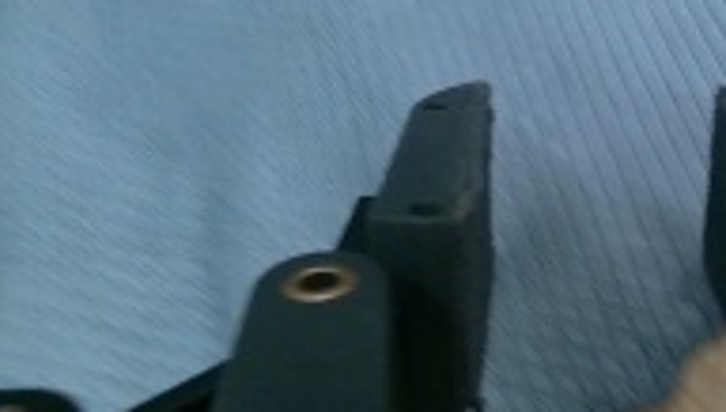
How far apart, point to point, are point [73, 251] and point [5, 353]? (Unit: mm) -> 15mm
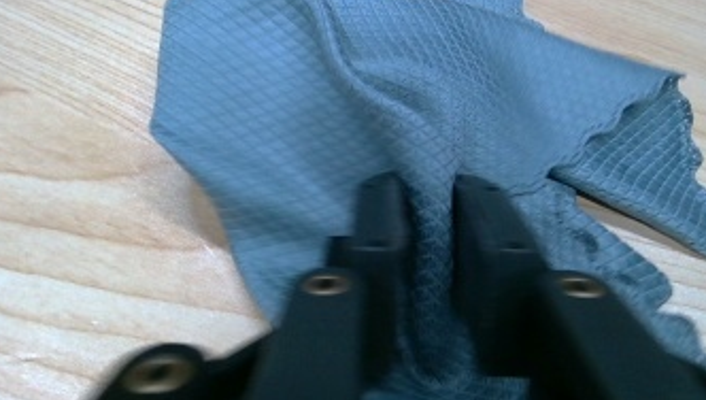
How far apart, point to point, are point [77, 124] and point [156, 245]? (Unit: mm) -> 45mm
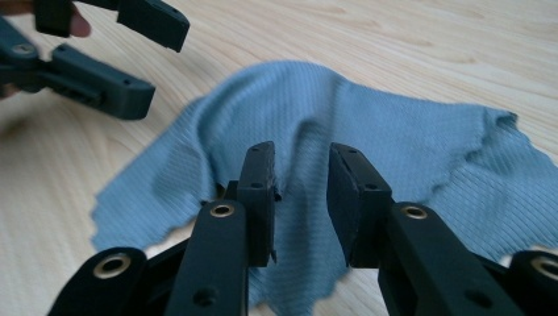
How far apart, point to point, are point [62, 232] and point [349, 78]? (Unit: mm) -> 203mm
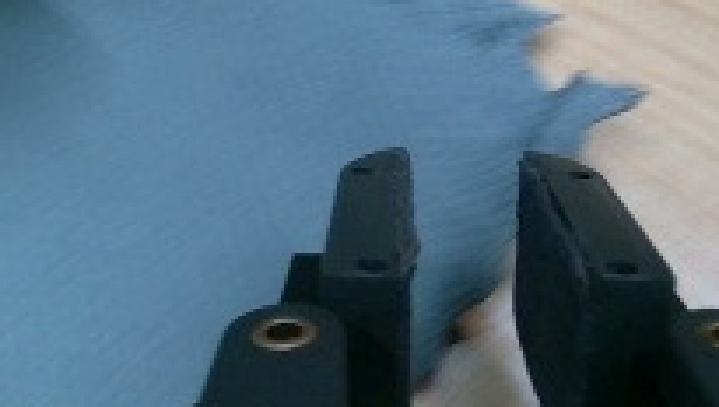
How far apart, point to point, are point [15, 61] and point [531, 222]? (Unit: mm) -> 101mm
